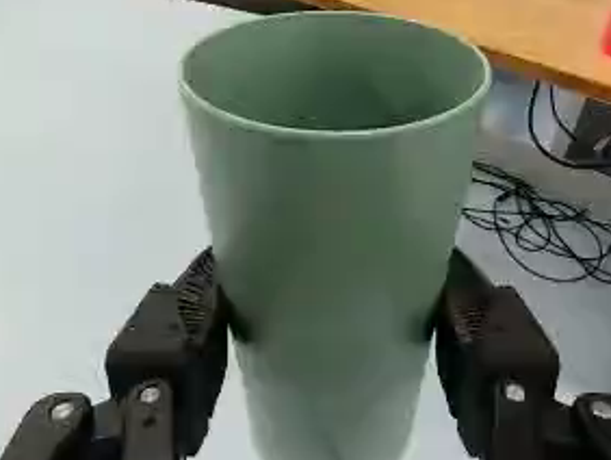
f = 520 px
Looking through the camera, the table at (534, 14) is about 0.655 m away.
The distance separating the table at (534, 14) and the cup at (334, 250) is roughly 0.680 m.
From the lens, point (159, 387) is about 0.128 m away.
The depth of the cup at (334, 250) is 0.123 m.
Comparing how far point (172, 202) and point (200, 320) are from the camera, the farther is point (172, 202).
